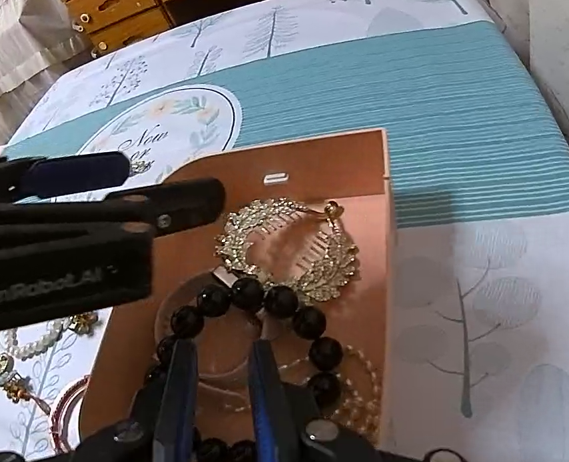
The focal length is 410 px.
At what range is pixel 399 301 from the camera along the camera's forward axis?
193 mm

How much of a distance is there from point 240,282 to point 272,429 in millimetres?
103

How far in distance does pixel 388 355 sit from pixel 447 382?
52mm

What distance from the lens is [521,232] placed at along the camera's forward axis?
0.193 metres

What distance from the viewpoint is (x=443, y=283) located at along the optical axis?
192mm

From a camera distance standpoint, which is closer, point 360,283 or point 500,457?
point 500,457

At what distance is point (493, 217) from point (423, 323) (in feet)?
0.245

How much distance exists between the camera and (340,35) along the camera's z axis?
37.6 cm

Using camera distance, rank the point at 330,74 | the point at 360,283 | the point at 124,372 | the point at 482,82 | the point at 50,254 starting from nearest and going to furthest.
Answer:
the point at 50,254 → the point at 124,372 → the point at 360,283 → the point at 482,82 → the point at 330,74

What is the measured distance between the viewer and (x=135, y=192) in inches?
5.14

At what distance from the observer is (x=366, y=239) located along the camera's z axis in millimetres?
218

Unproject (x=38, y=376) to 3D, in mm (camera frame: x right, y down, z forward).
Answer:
(-164, 99, 227)

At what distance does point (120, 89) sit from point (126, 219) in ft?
1.399

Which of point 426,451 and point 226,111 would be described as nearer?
point 426,451

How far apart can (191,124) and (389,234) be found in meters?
0.247

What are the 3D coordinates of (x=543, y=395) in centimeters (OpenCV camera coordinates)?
(11.7, 6.9, 14.2)

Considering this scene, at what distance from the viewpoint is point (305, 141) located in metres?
0.210

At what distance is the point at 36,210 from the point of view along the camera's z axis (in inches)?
4.02

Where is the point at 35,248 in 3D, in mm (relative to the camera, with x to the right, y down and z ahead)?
(-57, 4, 81)

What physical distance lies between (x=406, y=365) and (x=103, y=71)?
1.902ft

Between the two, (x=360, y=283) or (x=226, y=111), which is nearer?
(x=360, y=283)

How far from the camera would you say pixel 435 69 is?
0.298 m

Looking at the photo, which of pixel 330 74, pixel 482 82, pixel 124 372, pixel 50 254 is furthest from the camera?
pixel 330 74
